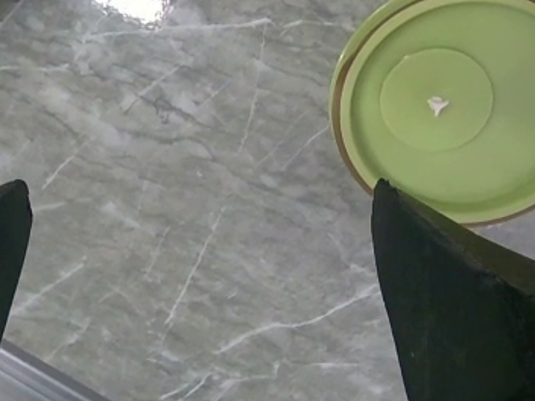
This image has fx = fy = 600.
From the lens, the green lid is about 255 mm away.
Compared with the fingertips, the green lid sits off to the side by 112 mm to the right.
